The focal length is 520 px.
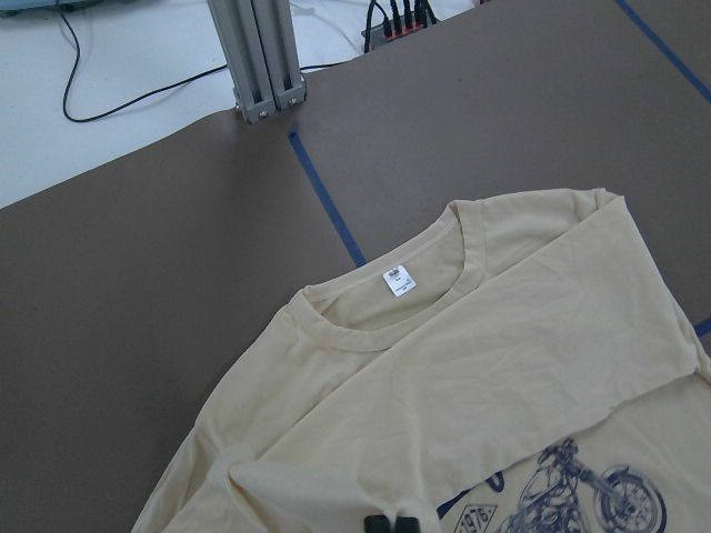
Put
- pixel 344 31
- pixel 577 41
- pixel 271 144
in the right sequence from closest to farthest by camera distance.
pixel 271 144 < pixel 577 41 < pixel 344 31

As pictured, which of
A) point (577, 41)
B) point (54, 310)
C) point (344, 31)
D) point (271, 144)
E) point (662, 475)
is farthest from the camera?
point (344, 31)

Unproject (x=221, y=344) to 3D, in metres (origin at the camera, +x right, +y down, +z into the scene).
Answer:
(-0.115, 0.065, 0.443)

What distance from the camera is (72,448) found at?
41.4 cm

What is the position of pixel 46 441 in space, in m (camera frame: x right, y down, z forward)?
(-0.251, 0.139, 0.416)

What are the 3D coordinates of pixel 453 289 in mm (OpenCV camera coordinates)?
(86, 17, 456)

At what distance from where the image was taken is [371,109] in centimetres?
53.0

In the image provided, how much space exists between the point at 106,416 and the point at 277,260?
0.192 m

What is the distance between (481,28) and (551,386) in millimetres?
390

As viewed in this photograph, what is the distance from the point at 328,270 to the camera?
0.466 metres

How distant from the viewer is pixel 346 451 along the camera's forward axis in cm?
40.8

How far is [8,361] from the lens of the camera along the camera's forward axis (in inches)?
17.39

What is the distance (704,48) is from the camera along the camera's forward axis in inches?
21.63

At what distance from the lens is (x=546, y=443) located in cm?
40.5

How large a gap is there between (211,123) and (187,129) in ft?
0.083

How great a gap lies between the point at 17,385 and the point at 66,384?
0.138 feet

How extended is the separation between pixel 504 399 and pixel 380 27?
50.5cm

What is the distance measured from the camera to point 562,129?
516 millimetres

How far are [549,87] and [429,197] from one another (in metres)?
0.183

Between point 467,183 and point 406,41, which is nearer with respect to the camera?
point 467,183

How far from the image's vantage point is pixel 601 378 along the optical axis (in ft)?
1.380

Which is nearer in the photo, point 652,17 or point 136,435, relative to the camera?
point 136,435

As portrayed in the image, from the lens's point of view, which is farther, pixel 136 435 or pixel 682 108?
pixel 682 108
